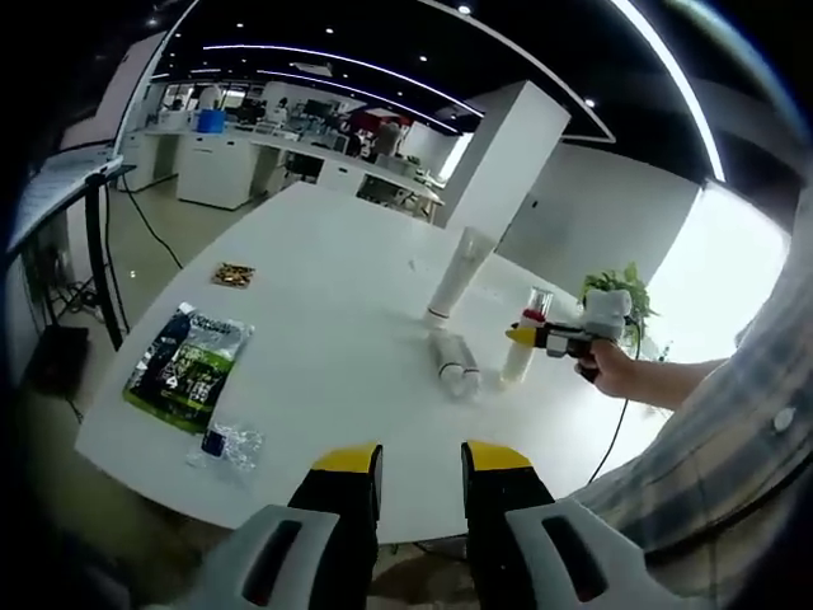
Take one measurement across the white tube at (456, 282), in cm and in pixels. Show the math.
True span ≈ 17.5 cm
Edges: (435, 326), (482, 232)
Span in the image = sqrt((482 - 435)^2 + (326 - 232)^2) = 105 px
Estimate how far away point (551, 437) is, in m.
0.370
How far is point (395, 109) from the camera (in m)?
4.620
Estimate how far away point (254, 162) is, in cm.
187.1
